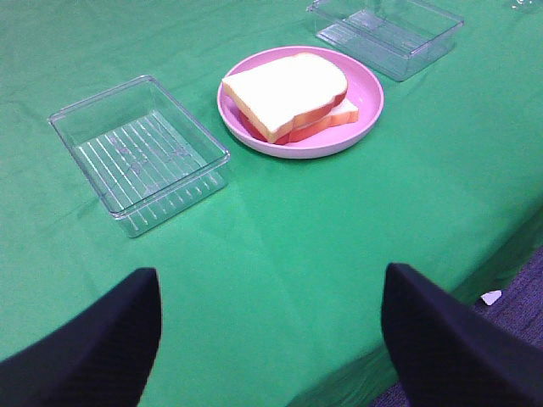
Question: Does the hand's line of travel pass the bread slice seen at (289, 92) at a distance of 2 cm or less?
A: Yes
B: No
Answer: B

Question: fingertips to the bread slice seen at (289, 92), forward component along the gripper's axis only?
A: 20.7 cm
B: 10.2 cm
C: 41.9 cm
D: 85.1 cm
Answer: C

